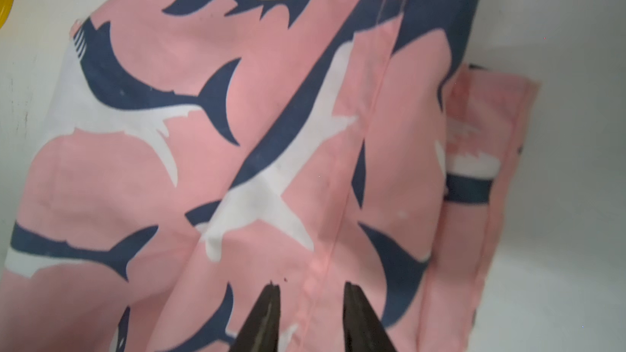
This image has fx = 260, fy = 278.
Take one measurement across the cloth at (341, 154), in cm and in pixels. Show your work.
Physical size: about 29.0 cm
Opposite edges: (35, 154), (518, 154)
Size in the image = 518 - 35 = 483 px
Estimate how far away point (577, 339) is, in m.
0.11
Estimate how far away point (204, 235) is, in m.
0.15
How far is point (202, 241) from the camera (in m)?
0.15
